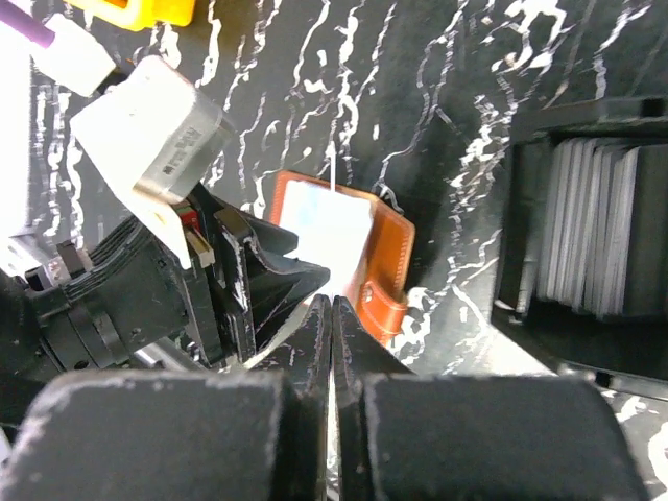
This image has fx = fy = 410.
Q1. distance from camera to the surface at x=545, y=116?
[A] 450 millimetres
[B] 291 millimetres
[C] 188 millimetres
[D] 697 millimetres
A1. [C]

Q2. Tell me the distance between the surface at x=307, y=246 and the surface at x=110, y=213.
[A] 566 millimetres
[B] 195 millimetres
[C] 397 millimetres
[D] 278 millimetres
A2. [D]

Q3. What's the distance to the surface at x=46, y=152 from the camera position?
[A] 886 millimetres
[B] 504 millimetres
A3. [B]

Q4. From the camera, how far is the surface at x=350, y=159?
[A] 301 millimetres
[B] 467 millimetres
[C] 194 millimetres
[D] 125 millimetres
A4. [A]

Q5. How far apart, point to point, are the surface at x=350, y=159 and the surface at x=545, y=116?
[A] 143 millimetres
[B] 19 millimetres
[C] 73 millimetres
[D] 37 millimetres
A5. [A]

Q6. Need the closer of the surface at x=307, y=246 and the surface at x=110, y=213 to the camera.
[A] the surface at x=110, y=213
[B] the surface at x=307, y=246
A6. [B]

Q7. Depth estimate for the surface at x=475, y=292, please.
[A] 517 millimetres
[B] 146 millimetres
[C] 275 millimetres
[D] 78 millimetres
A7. [C]

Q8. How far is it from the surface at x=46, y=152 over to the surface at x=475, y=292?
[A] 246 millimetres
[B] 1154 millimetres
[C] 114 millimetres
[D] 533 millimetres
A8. [D]

